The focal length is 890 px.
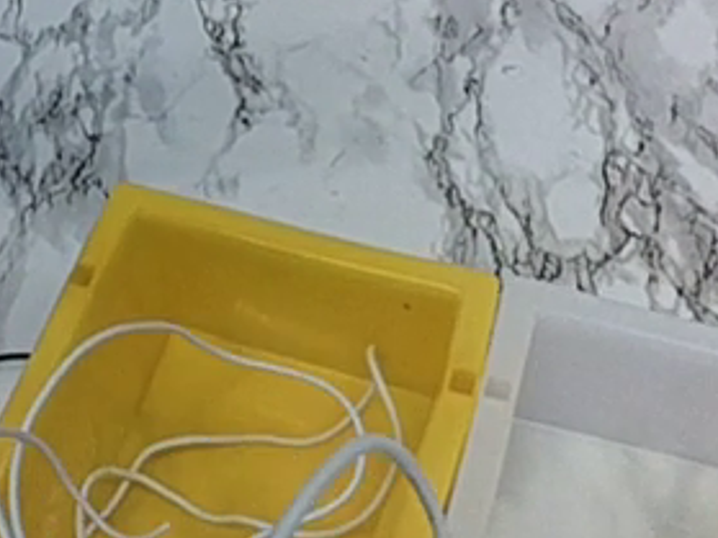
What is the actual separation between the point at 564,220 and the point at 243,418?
15.0 cm

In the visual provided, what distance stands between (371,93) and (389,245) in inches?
3.04

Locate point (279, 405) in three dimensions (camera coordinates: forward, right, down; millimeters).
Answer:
(309, -27, 48)

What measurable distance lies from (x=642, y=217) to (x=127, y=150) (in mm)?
218

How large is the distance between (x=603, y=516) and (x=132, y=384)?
0.17 meters

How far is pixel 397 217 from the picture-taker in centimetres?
35.3

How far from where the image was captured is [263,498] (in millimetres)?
292

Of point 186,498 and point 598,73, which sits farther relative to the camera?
point 598,73

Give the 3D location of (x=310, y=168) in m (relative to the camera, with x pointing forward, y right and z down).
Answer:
(0.364, -0.020, -0.041)

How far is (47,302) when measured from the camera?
1.085 feet

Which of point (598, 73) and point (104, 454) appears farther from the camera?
point (598, 73)

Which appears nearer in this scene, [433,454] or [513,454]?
[433,454]

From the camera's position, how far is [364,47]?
15.68 inches

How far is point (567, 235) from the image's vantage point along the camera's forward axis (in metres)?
0.35

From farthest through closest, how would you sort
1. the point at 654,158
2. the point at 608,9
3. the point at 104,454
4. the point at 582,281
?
the point at 608,9 > the point at 654,158 > the point at 582,281 > the point at 104,454

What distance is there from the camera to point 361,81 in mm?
388

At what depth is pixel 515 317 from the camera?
9.60 inches

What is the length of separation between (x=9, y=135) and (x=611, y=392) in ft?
0.90

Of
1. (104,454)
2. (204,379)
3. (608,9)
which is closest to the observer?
(104,454)

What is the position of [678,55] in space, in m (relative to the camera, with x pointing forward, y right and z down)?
(0.399, 0.155, -0.099)

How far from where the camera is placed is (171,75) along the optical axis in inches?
15.31

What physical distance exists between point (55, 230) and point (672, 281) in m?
0.25

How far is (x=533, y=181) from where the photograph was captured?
0.36 metres
